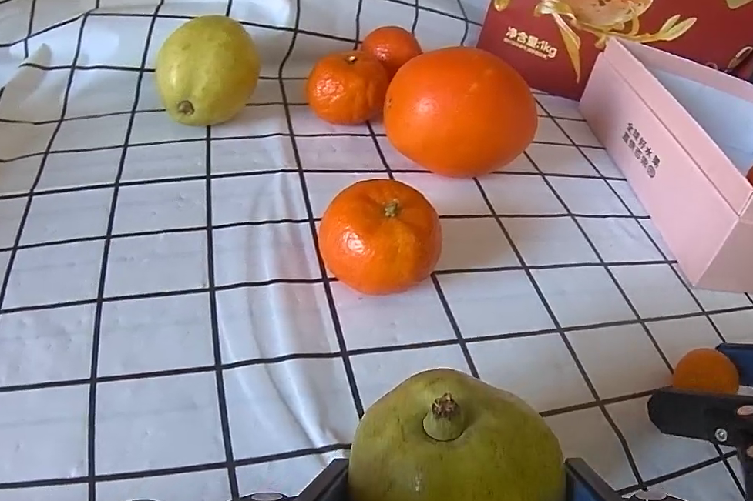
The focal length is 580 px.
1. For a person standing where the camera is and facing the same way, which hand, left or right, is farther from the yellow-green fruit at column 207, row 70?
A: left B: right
B
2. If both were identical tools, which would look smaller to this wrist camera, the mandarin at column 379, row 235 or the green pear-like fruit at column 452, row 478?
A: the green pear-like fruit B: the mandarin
B
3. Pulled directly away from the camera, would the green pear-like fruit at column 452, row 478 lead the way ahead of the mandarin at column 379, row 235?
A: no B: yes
A
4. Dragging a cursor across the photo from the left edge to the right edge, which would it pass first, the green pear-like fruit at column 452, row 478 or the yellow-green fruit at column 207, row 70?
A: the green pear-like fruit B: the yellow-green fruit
B
